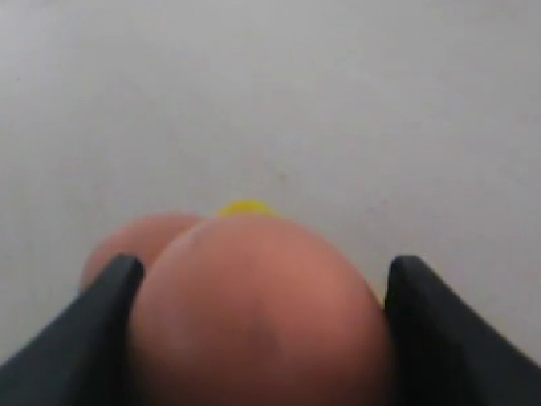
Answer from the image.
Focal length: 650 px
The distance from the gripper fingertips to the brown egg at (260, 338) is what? roughly 1.4 in
